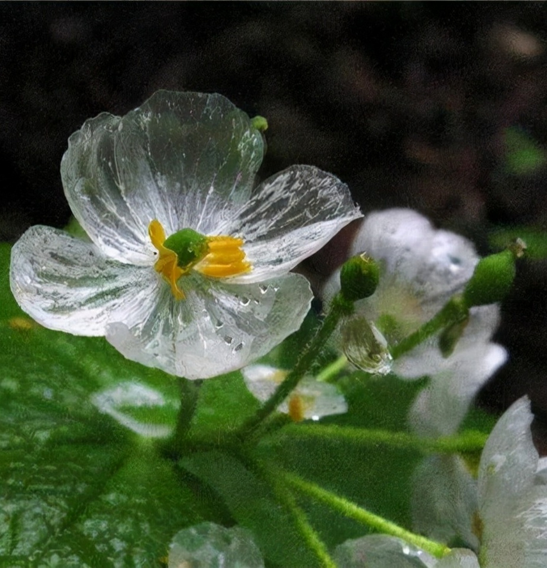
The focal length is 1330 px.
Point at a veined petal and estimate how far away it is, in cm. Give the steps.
Pixel: (215, 325)
Edges: (118, 349), (311, 301)
Size in pixels = √((311 − 118)² + (349 − 301)²) = 199 px
Real size ≈ 1.1 cm
Distance = focal length × real size / size in pixels = 1330 × 1.1 / 199 = 7.4 cm
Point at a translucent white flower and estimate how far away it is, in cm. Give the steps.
Pixel: (203, 264)
Edges: (10, 273), (354, 207)
Size in pixels = √((354 − 10)² + (273 − 207)²) = 350 px
Real size ≈ 2.1 cm
Distance = focal length × real size / size in pixels = 1330 × 2.1 / 350 = 8.0 cm
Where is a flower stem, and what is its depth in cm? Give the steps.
Pixel: (388, 439)
Edges: (276, 432), (484, 444)
Size in pixels = √((484 − 276)² + (444 − 432)²) = 208 px
Real size ≈ 1.2 cm
Distance = focal length × real size / size in pixels = 1330 × 1.2 / 208 = 7.7 cm
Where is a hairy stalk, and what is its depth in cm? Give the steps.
Pixel: (364, 515)
Edges: (278, 473), (447, 553)
Size in pixels = √((447 − 278)² + (553 − 473)²) = 187 px
Real size ≈ 1.1 cm
Distance = focal length × real size / size in pixels = 1330 × 1.1 / 187 = 7.8 cm
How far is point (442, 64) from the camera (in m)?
0.087
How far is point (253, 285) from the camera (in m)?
0.077
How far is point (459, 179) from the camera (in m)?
0.085
